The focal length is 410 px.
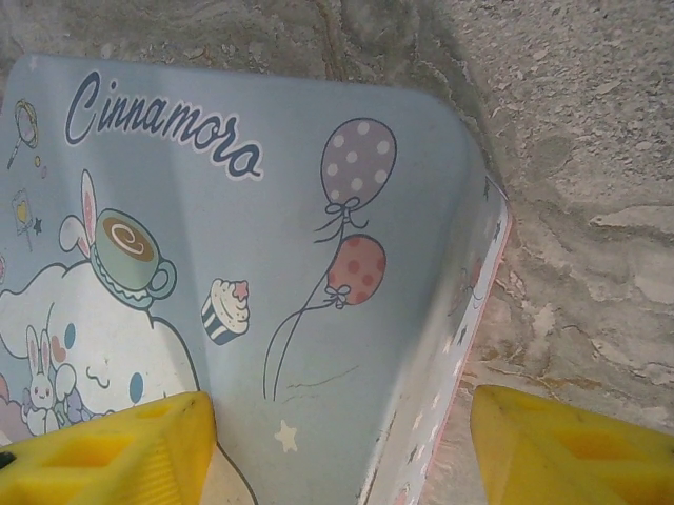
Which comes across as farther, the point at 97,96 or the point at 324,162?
the point at 97,96

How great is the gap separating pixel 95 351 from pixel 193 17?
179mm

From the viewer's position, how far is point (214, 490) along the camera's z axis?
0.094m

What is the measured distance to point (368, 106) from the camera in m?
0.080

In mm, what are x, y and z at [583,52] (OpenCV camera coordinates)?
(75, -61, 124)

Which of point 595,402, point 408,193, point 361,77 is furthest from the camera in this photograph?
point 361,77

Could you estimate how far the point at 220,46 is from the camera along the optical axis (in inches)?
7.98

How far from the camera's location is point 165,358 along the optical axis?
105 mm

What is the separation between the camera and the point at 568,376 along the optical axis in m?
0.122

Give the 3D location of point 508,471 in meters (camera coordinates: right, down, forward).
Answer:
(0.031, 0.040, 0.075)

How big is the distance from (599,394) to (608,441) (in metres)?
0.058

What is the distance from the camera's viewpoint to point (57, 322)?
13.2 centimetres

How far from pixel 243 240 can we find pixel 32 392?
11.1cm

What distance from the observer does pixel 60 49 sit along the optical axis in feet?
0.923

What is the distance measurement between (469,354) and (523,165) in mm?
64

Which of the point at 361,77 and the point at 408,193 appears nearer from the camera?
the point at 408,193

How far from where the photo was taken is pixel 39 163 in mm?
136

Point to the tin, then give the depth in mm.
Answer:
(263,210), 90 mm
